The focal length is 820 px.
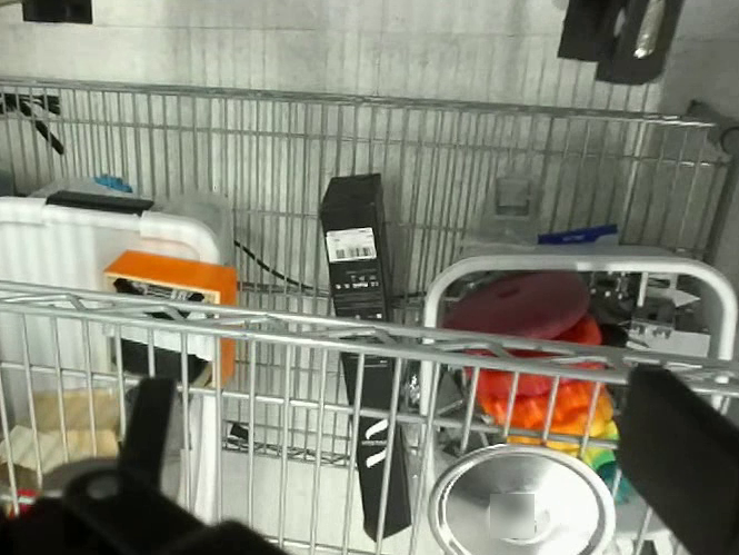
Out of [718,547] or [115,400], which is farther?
[115,400]

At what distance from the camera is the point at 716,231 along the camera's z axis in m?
1.02

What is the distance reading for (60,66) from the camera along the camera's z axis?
43.07 inches

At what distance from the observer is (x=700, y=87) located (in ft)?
3.36

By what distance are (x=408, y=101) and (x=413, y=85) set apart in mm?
23

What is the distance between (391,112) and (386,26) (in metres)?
0.10

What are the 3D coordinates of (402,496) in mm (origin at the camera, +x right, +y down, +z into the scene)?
(39, 262, 974)

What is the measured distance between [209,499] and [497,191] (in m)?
0.53

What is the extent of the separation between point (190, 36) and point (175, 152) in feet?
0.50

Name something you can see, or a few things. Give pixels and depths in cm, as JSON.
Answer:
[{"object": "lid", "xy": [523, 512], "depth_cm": 48.0}]

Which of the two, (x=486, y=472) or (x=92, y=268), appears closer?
(x=486, y=472)

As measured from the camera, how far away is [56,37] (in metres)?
1.08

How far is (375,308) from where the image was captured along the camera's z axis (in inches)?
36.99

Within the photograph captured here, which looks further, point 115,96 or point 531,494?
point 115,96

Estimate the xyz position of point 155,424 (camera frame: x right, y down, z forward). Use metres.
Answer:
(-0.034, 0.023, 0.126)

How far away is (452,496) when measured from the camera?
0.48m

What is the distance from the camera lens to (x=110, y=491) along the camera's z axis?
0.11 metres

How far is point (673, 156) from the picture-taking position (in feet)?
3.37
